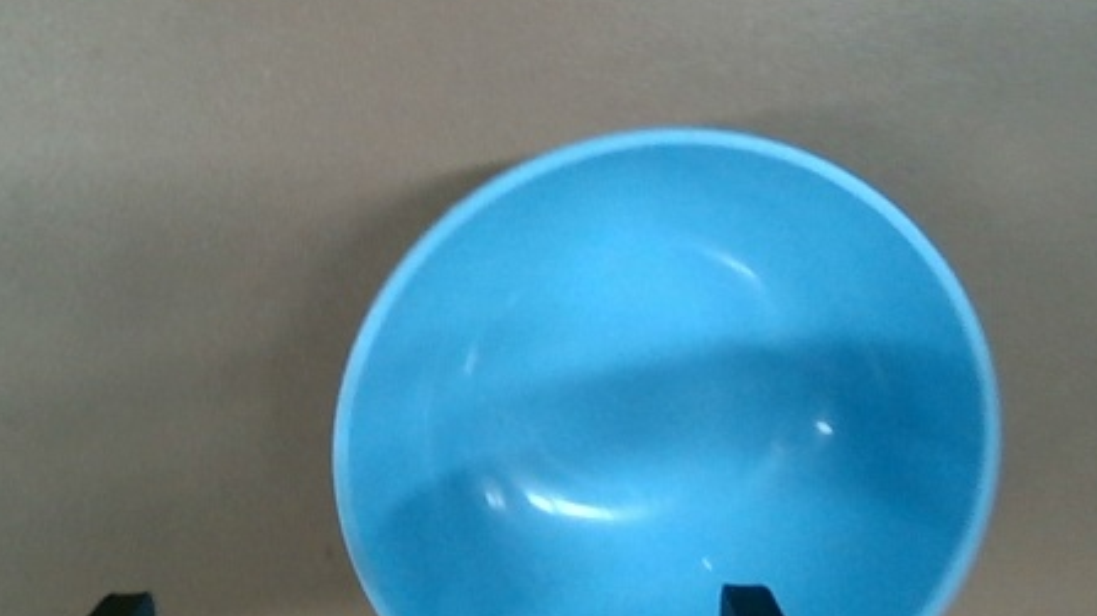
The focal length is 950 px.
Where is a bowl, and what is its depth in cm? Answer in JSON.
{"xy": [666, 435], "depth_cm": 23.3}
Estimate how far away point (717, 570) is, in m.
0.228
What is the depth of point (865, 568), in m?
0.211
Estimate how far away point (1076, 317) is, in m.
0.245
